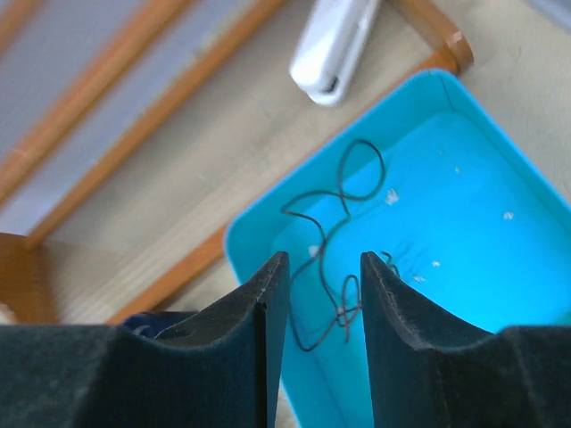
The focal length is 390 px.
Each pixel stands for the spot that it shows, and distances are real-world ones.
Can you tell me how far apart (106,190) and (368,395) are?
1.183 ft

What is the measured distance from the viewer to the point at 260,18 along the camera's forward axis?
36.3cm

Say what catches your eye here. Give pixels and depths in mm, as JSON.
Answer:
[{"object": "cyan tray", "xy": [514, 259], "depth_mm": 222}]

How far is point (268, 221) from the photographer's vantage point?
0.29 meters

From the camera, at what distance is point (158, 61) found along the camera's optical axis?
15.49 inches

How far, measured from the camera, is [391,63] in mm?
295

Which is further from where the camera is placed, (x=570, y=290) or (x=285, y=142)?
(x=285, y=142)

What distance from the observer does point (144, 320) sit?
30.4cm

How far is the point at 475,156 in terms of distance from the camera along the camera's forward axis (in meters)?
0.25

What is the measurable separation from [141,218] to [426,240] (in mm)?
294

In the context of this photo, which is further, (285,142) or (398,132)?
(285,142)

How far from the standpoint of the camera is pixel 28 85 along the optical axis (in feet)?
1.10

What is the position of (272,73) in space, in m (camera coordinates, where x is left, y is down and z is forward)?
(0.011, -0.129, 0.362)

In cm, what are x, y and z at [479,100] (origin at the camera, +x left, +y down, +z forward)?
(-13.4, -7.9, 25.6)

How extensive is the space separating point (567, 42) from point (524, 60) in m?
0.03

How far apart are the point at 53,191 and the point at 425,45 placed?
42.2 centimetres

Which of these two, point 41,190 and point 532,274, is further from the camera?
point 41,190

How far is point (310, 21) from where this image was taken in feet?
0.91
